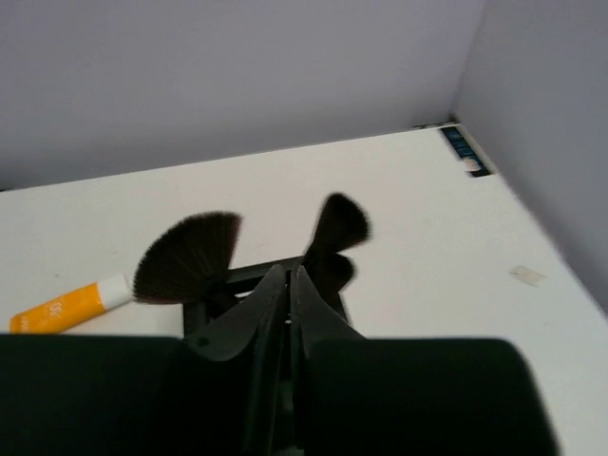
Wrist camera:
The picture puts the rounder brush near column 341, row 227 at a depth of 23 centimetres.
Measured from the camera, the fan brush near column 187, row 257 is 23 centimetres away.
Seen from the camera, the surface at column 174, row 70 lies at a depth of 47 centimetres.
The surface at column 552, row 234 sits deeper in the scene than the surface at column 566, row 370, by 11 centimetres.
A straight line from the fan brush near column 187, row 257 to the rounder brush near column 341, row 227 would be 10 centimetres long.
